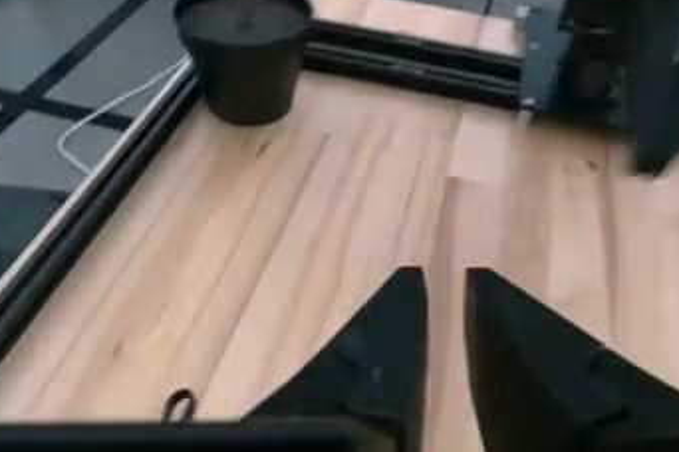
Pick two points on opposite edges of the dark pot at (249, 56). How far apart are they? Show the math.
Real span ≈ 9.6 cm
Edge pixels: (187, 51), (302, 51)
Apparent span = 302 − 187 = 115 px
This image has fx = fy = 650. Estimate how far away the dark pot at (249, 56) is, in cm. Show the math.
Distance = focal length × real span ÷ apparent span = 650 × 9.6 ÷ 115 = 54.3 cm
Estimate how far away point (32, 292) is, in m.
0.43
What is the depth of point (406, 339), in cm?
7.8
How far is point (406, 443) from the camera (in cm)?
6.6
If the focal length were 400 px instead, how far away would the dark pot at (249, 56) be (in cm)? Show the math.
Distance = focal length × real span ÷ apparent span = 400 × 9.6 ÷ 115 = 33.4 cm
